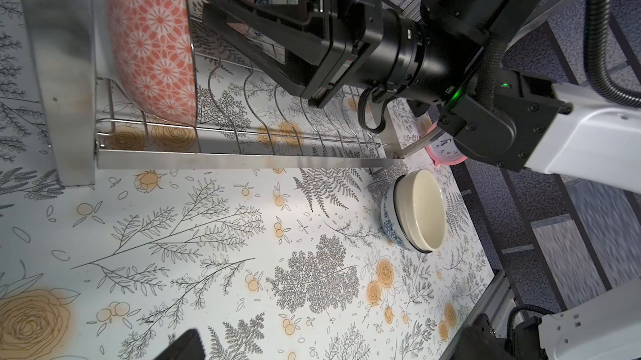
Which direction, up or down in its own view, must the hand go to point right at the pink patterned bowl seen at (153,39)? up
Approach-axis distance from fingertips to the pink patterned bowl seen at (153,39), please. Roughly is fine. ~115 millimeters
Tell me the sideways offset of the pink patterned bowl seen at (153,39) relative to the end effector. Roughly is fine. left 104 millimeters
